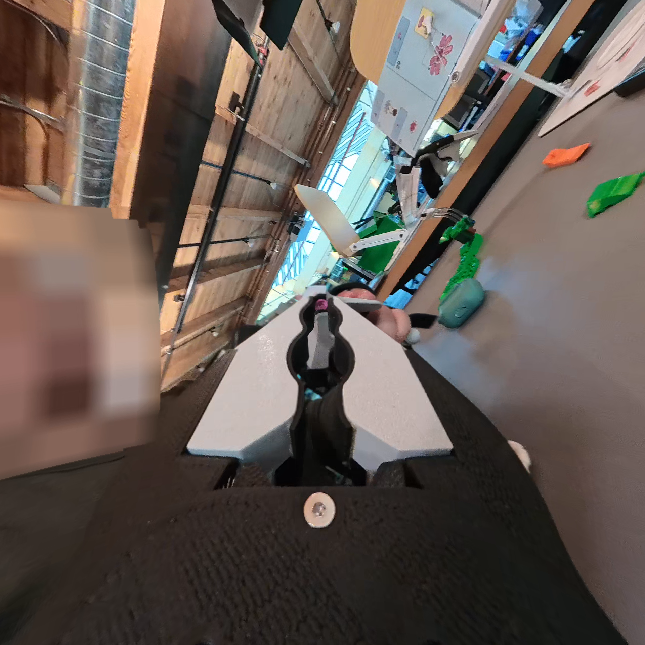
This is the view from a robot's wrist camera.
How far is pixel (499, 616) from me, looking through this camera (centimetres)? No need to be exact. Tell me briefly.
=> Pixel (499, 616) is at a depth of 4 cm.
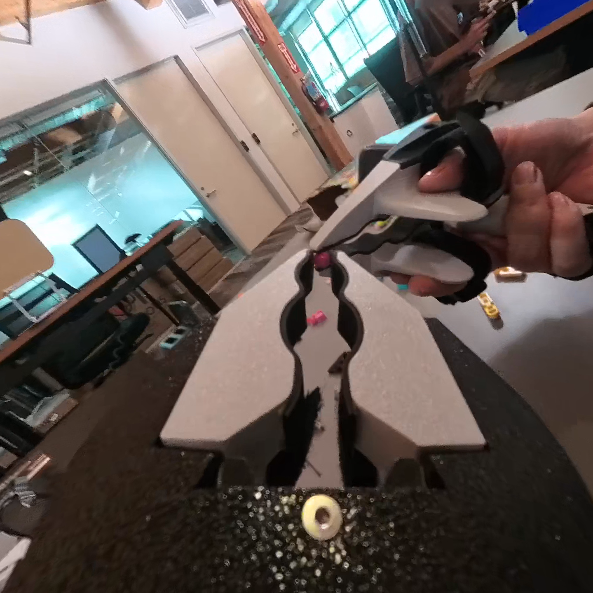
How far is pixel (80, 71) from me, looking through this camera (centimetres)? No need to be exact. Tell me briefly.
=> Pixel (80, 71) is at a depth of 347 cm.
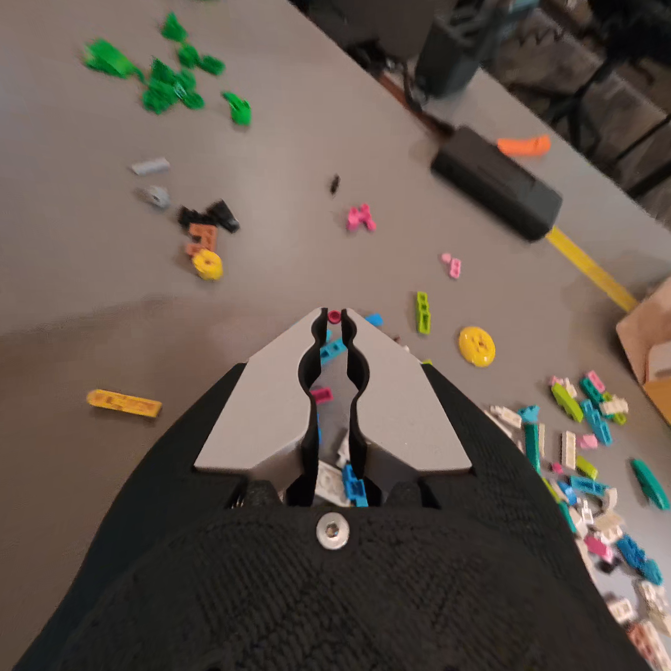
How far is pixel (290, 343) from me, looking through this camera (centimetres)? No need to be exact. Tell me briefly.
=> Pixel (290, 343) is at a depth of 11 cm.
